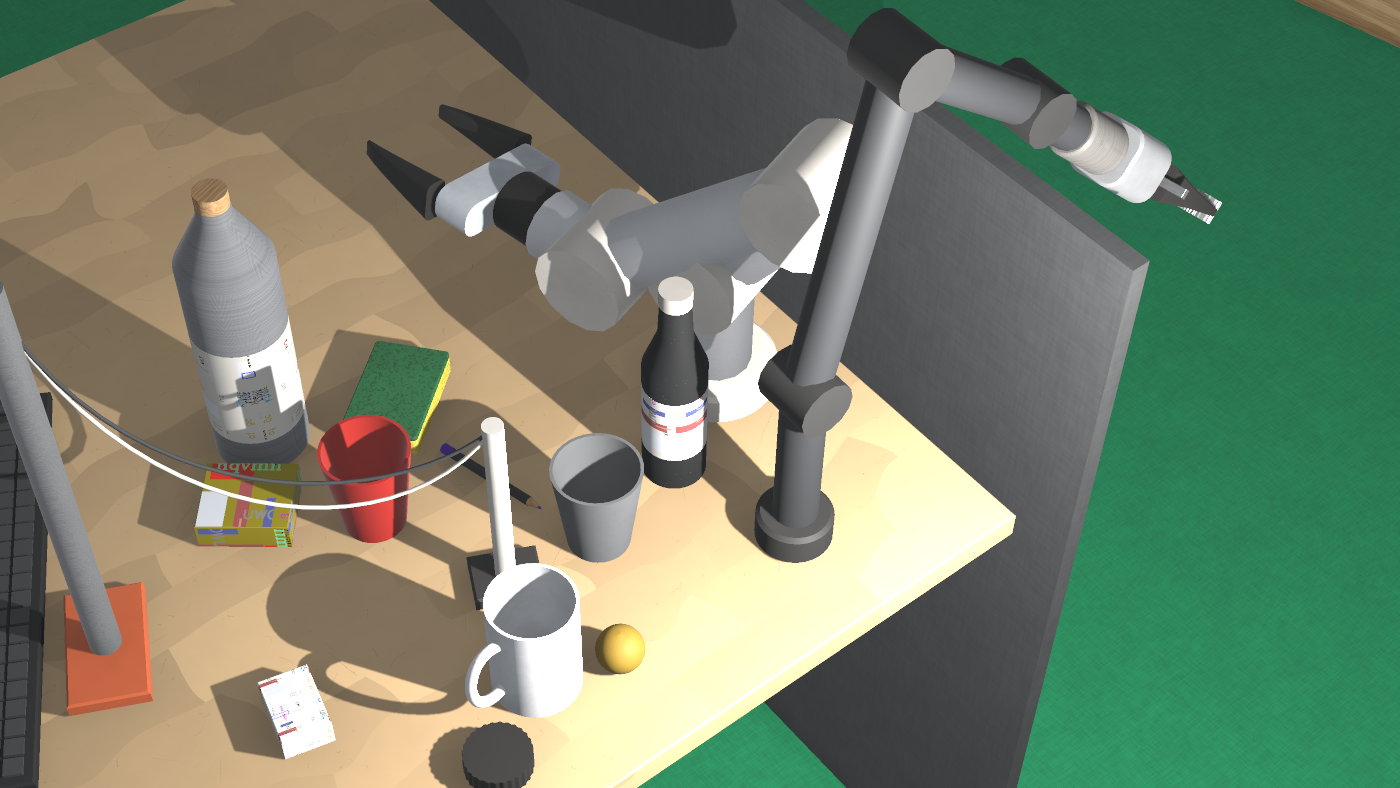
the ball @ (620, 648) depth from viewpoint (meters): 1.71
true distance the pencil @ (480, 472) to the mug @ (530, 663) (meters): 0.28
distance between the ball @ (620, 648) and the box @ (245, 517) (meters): 0.37
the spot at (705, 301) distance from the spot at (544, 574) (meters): 0.30
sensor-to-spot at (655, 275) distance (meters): 1.82
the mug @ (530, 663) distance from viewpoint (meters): 1.65
